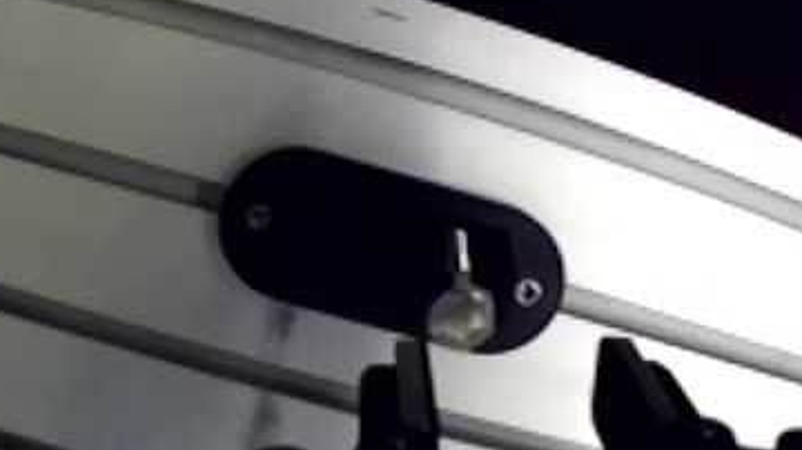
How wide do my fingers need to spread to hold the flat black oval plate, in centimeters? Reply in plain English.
Best guess: 4.6 cm.
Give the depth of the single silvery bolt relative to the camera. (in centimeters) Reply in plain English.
I'd say 20.9 cm.
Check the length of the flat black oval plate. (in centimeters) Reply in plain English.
10.5 cm end to end.
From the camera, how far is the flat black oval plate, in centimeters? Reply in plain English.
That's 24.7 cm.
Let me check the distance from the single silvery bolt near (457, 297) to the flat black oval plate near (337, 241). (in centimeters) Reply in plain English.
Straight line: 5.1 cm.
